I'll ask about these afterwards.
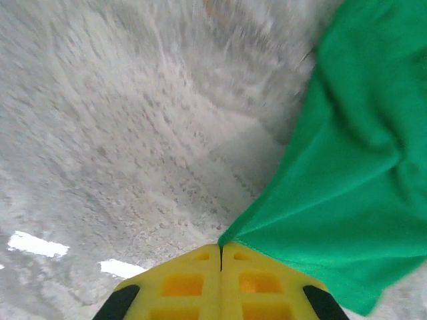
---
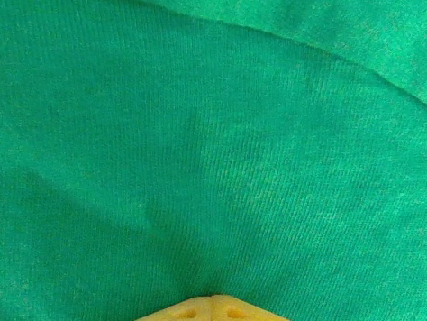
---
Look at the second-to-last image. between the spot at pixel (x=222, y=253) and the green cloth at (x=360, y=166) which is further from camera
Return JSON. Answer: {"value": "green cloth at (x=360, y=166)"}
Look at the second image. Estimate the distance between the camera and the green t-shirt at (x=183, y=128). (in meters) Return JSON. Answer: {"value_m": 0.080}
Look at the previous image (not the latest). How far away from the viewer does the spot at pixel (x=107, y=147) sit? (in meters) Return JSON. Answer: {"value_m": 0.116}
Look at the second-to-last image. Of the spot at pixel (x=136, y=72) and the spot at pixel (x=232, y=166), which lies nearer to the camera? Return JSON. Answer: {"value": "spot at pixel (x=136, y=72)"}
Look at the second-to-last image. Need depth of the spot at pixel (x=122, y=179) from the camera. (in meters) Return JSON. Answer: {"value_m": 0.121}
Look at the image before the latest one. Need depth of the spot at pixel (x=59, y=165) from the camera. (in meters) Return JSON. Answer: {"value_m": 0.111}
